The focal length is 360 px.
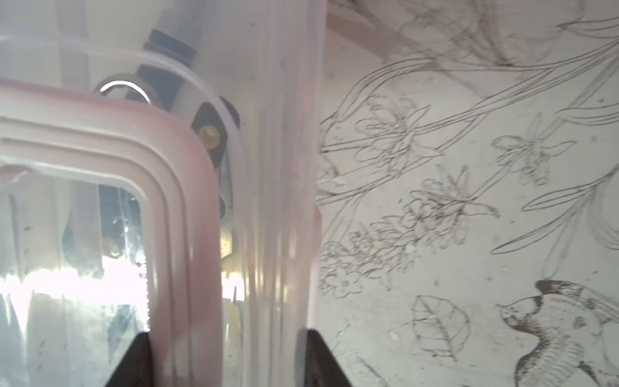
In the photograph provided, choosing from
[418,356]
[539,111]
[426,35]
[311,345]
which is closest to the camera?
[311,345]

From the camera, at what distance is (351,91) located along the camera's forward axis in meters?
0.206

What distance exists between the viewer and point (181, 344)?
8.9 cm

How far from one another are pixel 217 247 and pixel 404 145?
0.156 metres

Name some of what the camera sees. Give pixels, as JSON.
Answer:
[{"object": "flat white handle", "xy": [111, 146]}]

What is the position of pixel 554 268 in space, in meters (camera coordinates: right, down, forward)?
(0.142, 0.039, 0.265)

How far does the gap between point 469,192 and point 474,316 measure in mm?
76

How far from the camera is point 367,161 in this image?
0.719ft

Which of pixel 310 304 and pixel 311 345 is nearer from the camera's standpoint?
pixel 311 345

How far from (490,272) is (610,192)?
0.260 feet

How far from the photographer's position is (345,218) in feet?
0.742

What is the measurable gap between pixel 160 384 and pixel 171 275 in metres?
0.026

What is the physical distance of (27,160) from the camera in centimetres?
7.6

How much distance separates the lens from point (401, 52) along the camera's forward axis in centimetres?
20.6

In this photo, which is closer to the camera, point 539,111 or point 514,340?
point 539,111

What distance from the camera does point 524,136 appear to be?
0.773 ft

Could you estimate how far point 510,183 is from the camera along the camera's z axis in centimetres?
24.2

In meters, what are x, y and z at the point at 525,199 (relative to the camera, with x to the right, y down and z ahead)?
(0.121, 0.001, 0.247)
